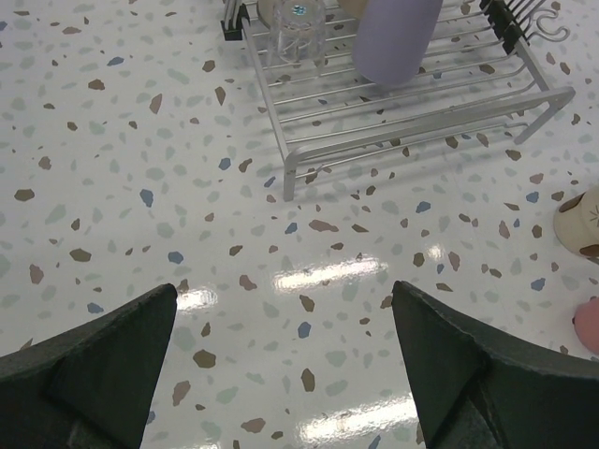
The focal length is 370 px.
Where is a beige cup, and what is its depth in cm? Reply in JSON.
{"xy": [577, 215], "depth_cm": 37.4}
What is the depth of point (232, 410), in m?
0.325
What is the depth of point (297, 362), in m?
0.342
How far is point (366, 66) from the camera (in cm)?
38.6
